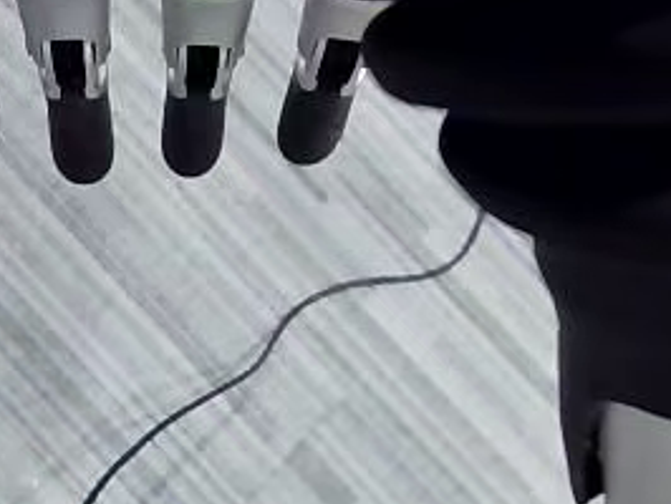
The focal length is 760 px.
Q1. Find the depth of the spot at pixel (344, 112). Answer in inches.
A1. Approx. 6.3 in

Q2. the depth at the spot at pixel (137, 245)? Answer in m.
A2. Approx. 0.670 m

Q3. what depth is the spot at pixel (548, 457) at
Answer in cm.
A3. Approx. 79.7 cm

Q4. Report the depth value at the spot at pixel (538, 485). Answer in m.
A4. Approx. 0.780 m

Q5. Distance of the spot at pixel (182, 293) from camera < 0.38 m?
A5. No

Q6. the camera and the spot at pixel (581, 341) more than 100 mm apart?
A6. No

